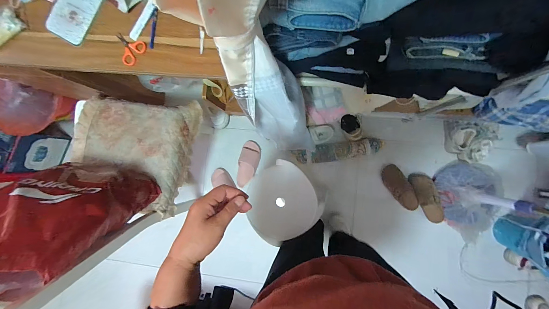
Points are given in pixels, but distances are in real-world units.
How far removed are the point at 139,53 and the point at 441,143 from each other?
1.224 meters

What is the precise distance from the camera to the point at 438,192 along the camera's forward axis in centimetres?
109.0

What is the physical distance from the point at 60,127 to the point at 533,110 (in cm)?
208.3

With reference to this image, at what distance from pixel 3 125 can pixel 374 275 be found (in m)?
1.416

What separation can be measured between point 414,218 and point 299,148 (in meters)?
0.622

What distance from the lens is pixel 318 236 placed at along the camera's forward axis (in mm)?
1014

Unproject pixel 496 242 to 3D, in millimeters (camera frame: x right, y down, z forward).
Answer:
(992, 394, 1049)

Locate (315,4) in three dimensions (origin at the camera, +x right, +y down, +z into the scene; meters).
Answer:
(0.071, -0.261, 0.412)

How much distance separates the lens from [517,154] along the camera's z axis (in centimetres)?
98.3

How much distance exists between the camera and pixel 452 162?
1.070m

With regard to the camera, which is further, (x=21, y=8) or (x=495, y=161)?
(x=495, y=161)

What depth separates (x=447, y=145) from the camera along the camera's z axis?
1076 mm

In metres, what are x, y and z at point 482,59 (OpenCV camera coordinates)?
(0.492, -0.224, 0.555)

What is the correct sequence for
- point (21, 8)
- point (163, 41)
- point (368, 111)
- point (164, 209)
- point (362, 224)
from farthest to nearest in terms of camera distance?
point (362, 224) → point (368, 111) → point (164, 209) → point (21, 8) → point (163, 41)

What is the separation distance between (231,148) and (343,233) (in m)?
0.708

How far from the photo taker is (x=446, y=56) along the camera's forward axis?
57.3 centimetres

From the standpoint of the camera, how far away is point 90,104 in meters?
0.883

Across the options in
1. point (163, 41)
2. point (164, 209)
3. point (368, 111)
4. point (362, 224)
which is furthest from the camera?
point (362, 224)

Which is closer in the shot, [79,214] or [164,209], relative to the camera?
[79,214]

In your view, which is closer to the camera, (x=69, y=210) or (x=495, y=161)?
(x=69, y=210)

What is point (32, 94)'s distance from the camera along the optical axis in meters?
0.984

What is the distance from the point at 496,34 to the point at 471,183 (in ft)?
2.471

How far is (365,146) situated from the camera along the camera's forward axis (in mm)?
1100
